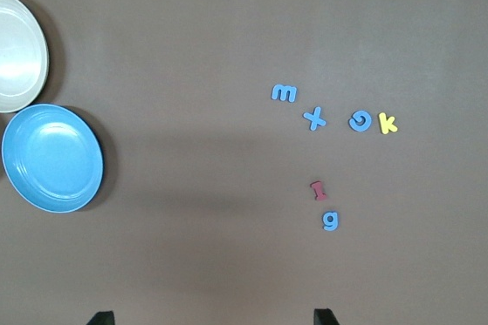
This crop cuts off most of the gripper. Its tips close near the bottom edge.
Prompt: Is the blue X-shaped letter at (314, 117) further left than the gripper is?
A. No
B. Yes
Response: A

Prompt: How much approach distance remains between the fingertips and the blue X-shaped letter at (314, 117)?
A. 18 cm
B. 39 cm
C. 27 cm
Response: B

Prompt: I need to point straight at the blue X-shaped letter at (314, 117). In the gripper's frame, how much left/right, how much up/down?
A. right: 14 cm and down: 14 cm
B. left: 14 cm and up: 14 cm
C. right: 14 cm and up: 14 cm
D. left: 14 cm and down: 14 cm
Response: C

